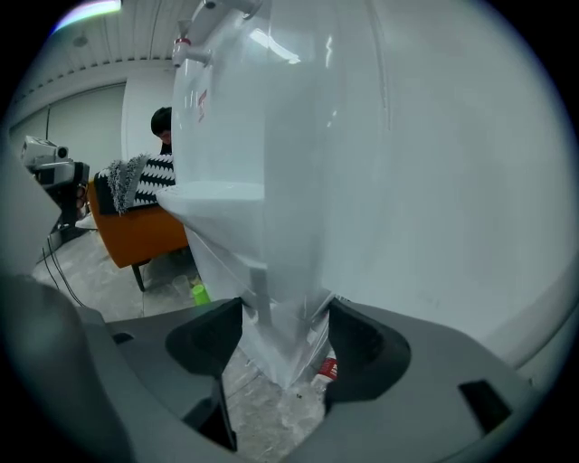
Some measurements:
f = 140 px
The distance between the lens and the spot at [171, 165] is 40 cm.
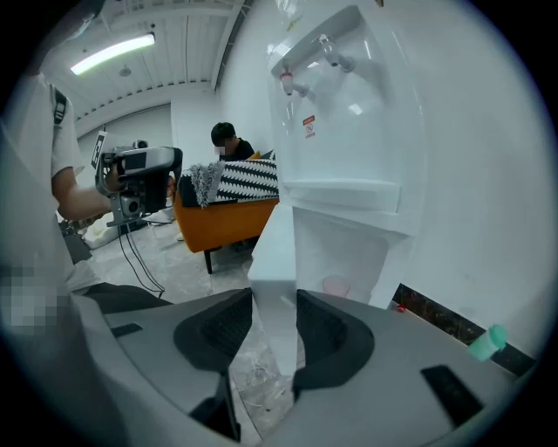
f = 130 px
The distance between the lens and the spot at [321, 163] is 23 cm.
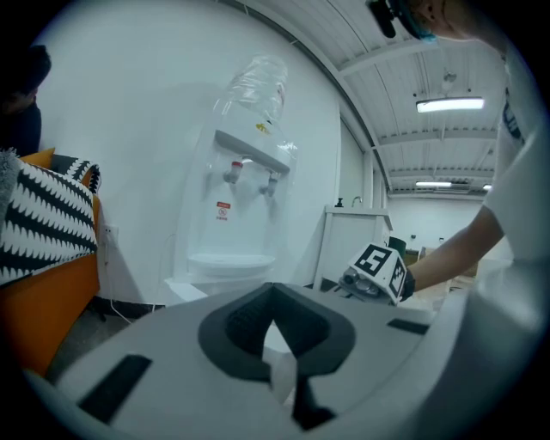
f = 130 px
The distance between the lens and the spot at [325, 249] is 103 cm.
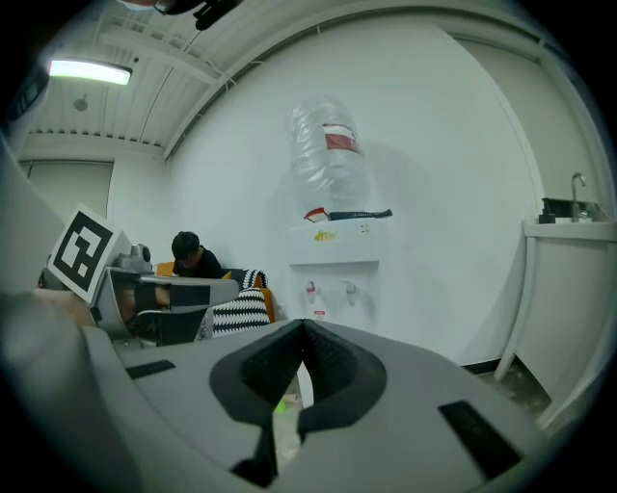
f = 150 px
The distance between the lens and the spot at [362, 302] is 36 cm.
